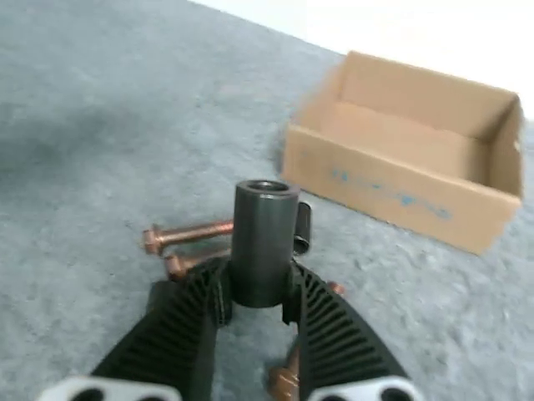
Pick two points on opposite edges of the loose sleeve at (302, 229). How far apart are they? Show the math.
Physical size ≈ 3.6 cm
Edge pixels: (301, 254), (304, 202)
Size in the image = √((304 − 301)² + (254 − 202)²) = 52 px
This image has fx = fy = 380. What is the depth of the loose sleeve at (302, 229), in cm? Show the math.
Distance = focal length × physical size / size in the image = 380 × 3.6 / 52 = 26.3 cm
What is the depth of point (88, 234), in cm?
24.3
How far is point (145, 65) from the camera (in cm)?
40.5
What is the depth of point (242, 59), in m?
0.43
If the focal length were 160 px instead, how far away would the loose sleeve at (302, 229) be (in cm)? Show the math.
Distance = focal length × physical size / size in the image = 160 × 3.6 / 52 = 11.1 cm
